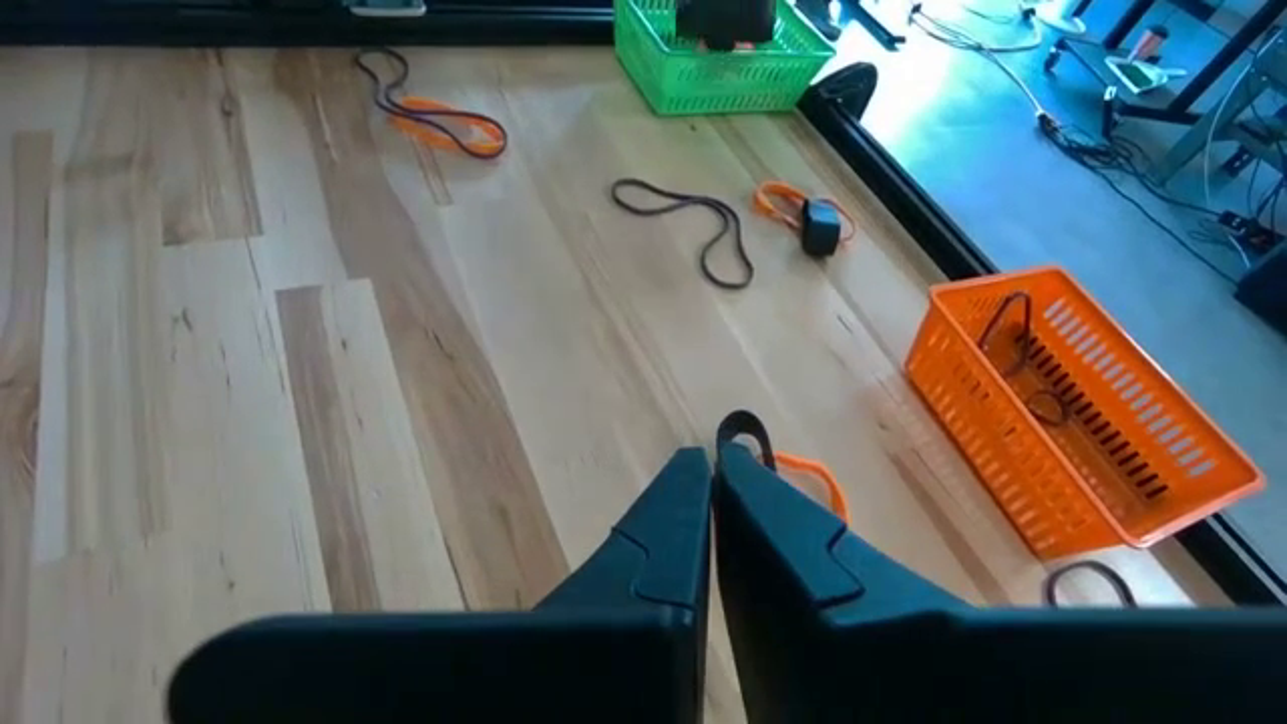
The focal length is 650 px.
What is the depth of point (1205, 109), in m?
2.717
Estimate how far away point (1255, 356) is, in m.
2.020
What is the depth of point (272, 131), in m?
0.383
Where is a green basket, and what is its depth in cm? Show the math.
Location: (694, 81)
Endpoints: (620, 57), (831, 57)
Size in pixels = 831 - 620 = 211 px
True size ≈ 16.1 cm
Distance from the camera = focal length * true size / size in pixels = 650 * 16.1 / 211 = 49.6 cm
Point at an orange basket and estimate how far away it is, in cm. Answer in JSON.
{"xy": [1107, 463], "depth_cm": 37.1}
